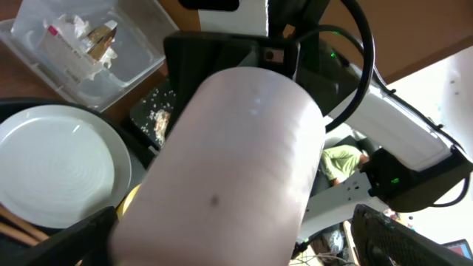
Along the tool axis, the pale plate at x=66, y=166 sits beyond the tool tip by 0.229 metres.
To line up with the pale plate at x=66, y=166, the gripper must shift left.
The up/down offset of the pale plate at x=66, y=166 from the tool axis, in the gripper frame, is 0.130 metres down.
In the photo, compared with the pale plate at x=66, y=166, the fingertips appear lower.
